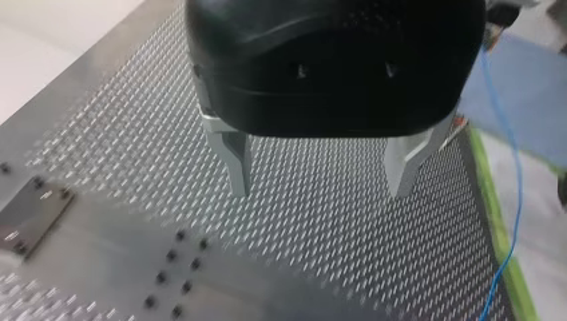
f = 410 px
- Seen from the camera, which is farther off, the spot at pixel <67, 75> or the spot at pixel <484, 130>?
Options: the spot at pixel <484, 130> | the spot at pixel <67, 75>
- the spot at pixel <484, 130>
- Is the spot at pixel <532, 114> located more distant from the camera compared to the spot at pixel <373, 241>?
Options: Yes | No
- Yes
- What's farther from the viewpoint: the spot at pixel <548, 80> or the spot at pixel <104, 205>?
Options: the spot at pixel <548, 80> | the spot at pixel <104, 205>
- the spot at pixel <548, 80>
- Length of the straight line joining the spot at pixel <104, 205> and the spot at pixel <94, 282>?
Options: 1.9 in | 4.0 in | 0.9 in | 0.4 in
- 4.0 in
